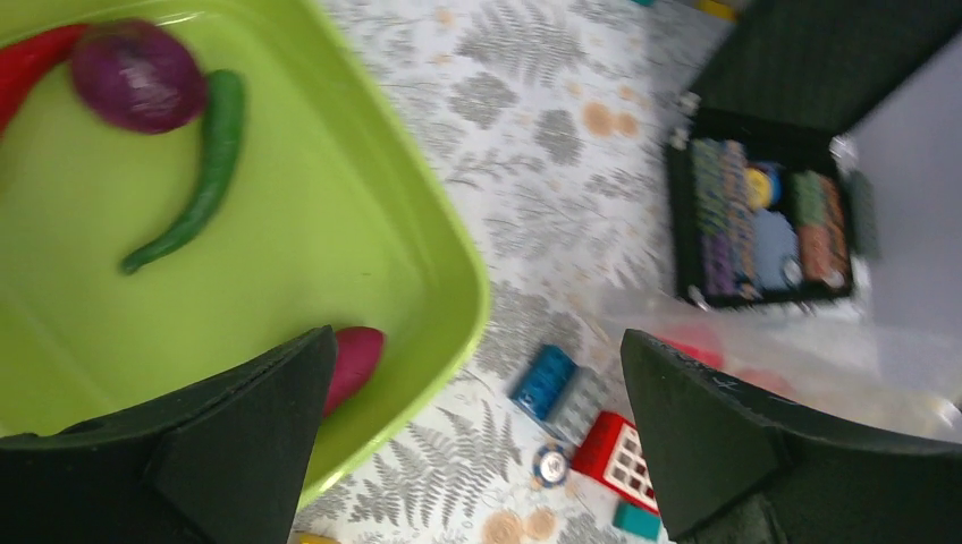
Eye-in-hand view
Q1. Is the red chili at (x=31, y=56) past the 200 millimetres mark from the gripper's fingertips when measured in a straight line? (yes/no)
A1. Yes

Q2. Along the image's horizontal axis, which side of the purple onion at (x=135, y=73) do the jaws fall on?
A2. Right

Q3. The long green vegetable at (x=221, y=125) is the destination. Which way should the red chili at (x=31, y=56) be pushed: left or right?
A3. Right

